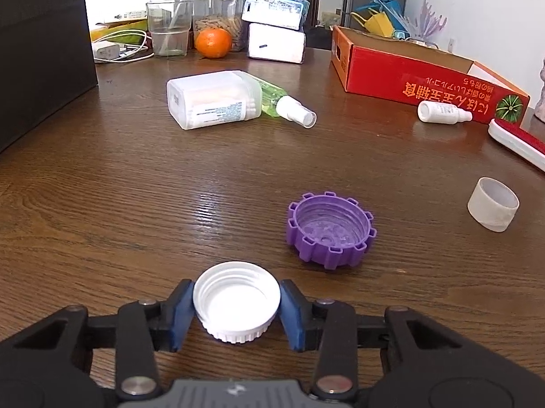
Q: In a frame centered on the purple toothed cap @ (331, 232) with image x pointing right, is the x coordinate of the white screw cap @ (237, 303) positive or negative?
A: negative
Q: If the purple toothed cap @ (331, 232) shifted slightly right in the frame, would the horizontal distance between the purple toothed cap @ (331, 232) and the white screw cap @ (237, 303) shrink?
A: no
